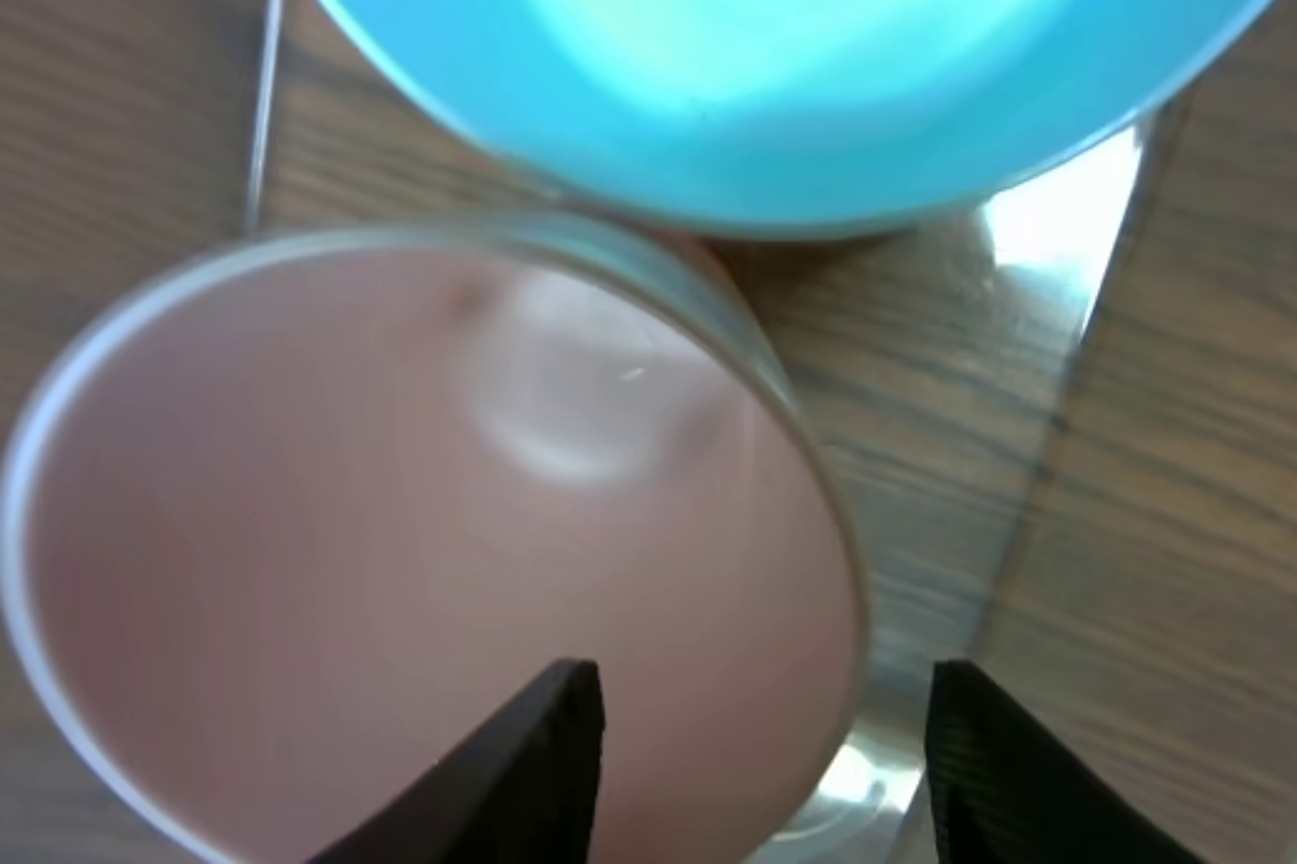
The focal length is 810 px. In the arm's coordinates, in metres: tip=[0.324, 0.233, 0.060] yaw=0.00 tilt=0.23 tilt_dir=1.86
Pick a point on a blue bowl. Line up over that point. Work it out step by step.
Blue bowl: at (1036, 118)
Spot straight below the gripper: (774, 514)
Error right in the image ≈ 0.033 m
Error up in the image ≈ 0.068 m
Image right, in the arm's axes = (cos(yaw), sin(yaw)) = (cos(0.00), sin(0.00)) = (1.000, 0.000)
Image up, in the arm's axes = (-sin(yaw), cos(yaw)) = (0.000, 1.000)
Move = error right × image right + error up × image up = 0.033 × (1.000, 0.000) + 0.068 × (0.000, 1.000) = (0.033, 0.068) m
New position = tip + move = (0.324, 0.233) + (0.033, 0.068) = (0.357, 0.301) m
Length of the move = √(0.033² + 0.068²) = 0.076 m
Lined up to begin with (within 0.02 m)? 0.076 ≥ 0.02, so no
